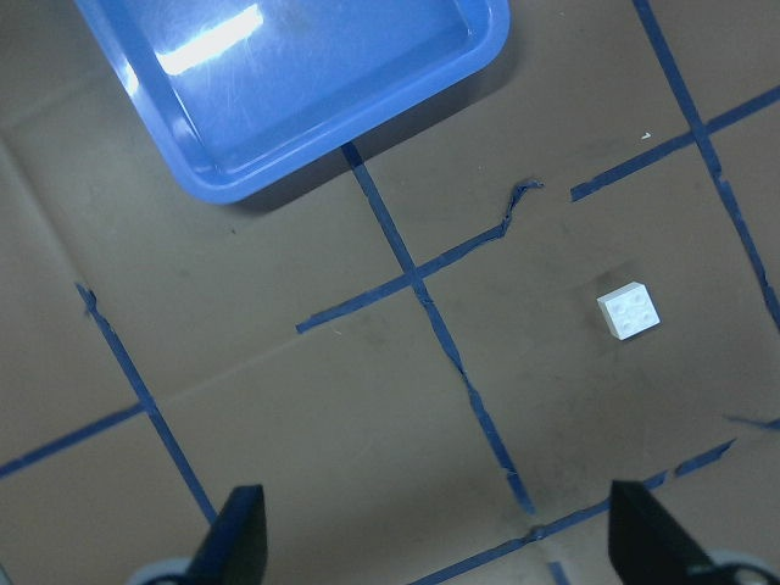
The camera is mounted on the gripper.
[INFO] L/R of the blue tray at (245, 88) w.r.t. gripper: Left.
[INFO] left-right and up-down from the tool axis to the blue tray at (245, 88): Left 4.9 in and up 7.1 in.
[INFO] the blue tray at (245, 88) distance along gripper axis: 11.4 in.
